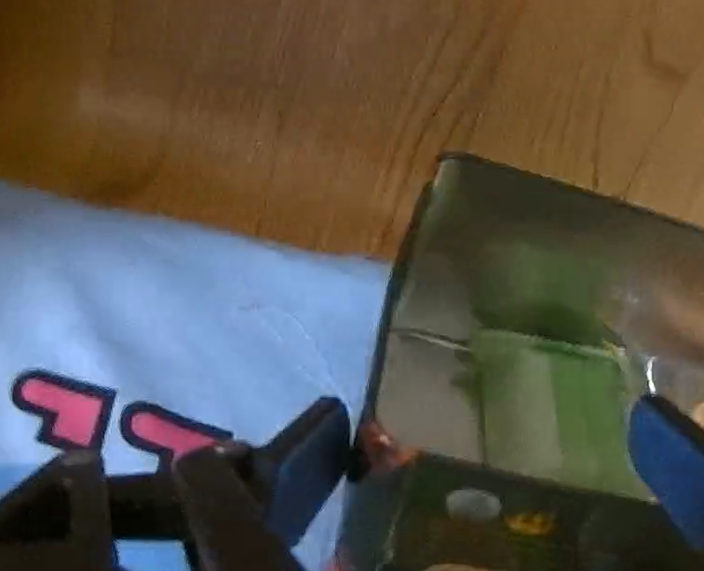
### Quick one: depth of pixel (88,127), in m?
0.302

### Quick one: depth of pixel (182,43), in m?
0.282

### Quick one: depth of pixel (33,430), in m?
0.197

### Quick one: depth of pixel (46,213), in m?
0.269

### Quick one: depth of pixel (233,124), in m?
0.304

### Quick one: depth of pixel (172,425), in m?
0.211

